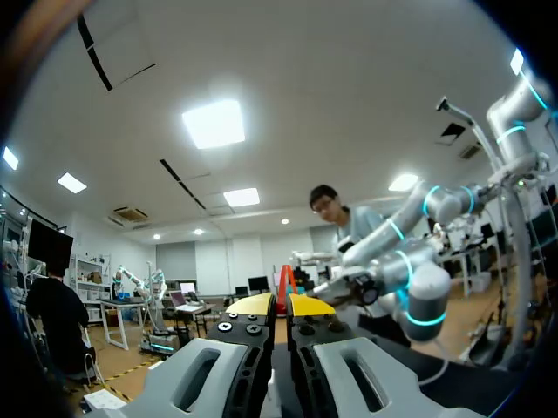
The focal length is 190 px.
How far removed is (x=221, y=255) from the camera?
16.660 feet

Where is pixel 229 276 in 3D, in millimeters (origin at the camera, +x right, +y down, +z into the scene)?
(-1515, 1742, 4904)

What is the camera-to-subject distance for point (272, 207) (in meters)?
4.103

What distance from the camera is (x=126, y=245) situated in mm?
3897

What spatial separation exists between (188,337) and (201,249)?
3476 mm

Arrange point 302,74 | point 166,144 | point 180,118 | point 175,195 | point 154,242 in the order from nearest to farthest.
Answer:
1. point 302,74
2. point 180,118
3. point 166,144
4. point 175,195
5. point 154,242

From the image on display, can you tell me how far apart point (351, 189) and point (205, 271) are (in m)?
4.545

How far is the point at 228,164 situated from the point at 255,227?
8.312ft

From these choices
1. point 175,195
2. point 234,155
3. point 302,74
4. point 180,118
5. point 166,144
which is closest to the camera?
point 302,74

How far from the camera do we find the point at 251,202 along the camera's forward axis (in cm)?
362.1

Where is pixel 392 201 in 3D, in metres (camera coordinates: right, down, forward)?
(3.186, -0.399, 4.694)

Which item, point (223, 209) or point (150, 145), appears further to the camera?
point (223, 209)

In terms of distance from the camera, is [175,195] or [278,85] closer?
[278,85]

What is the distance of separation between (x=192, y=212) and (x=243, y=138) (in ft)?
7.801

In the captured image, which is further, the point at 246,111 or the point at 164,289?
the point at 164,289

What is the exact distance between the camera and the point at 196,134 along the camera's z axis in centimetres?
168.5

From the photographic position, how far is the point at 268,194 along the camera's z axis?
349.2 centimetres

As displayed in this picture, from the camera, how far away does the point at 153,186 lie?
245.5 cm

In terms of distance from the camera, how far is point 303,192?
11.931 ft

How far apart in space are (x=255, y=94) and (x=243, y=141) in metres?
0.683

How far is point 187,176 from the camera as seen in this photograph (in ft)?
8.100

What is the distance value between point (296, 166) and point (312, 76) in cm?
152.9

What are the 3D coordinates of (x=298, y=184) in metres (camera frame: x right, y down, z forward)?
(0.279, -0.560, 3.287)
